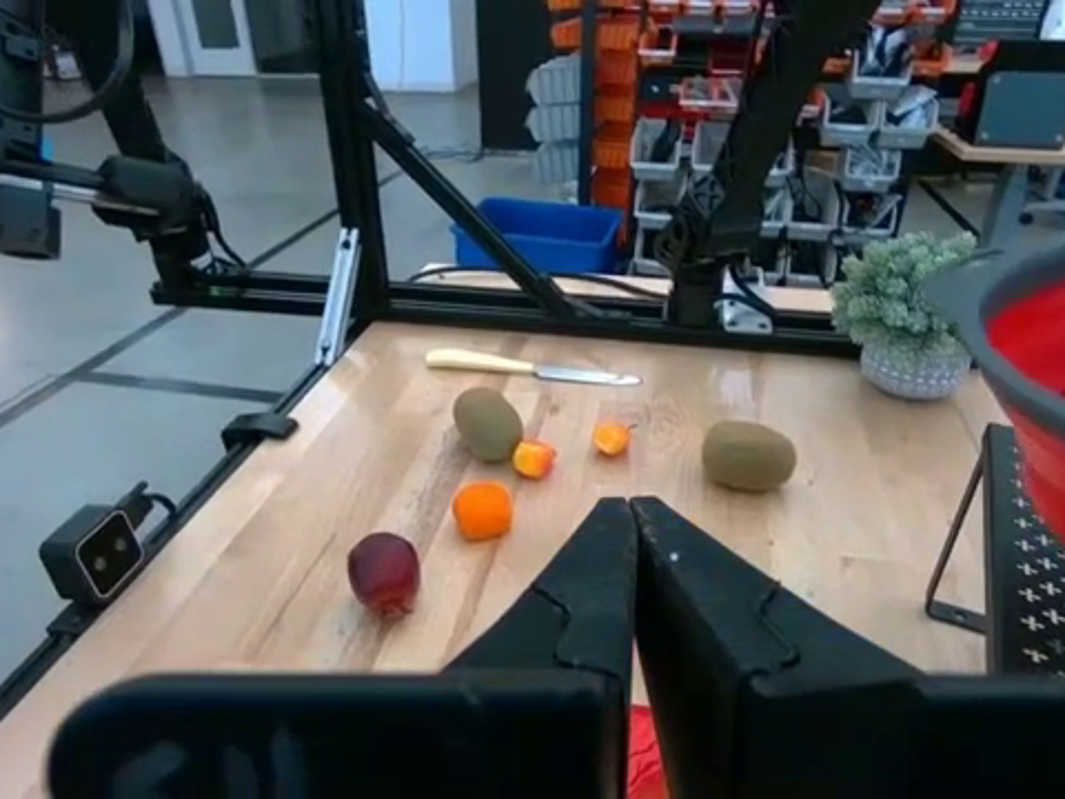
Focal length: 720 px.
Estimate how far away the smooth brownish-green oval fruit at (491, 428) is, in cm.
59.7
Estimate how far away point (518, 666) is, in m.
0.058
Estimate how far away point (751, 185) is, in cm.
65.4
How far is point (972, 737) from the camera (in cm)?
3.4
